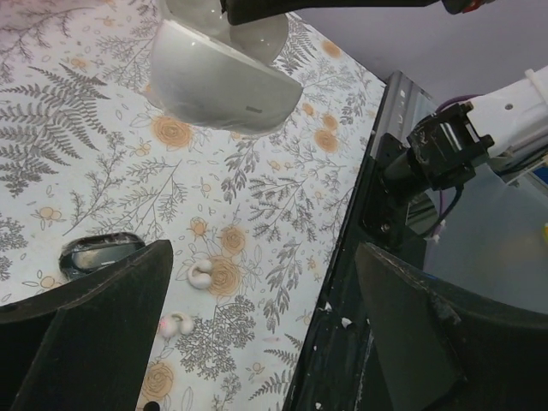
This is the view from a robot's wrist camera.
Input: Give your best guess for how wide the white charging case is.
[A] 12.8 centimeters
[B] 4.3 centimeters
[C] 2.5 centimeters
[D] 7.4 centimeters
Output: C
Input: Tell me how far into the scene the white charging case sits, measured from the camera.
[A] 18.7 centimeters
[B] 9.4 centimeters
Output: B
